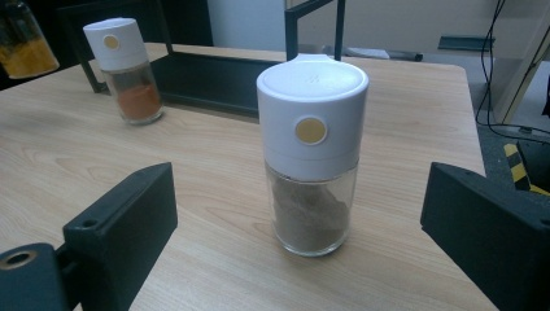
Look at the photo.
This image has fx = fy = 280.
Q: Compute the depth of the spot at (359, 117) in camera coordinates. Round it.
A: 15 centimetres
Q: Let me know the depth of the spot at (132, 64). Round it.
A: 38 centimetres
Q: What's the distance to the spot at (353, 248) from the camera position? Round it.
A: 23 centimetres
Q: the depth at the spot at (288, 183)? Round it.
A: 17 centimetres
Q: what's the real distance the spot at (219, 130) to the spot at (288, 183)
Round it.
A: 24 centimetres
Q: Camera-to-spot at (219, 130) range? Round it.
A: 40 centimetres
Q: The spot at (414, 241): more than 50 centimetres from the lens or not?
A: No
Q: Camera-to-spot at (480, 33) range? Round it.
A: 125 centimetres
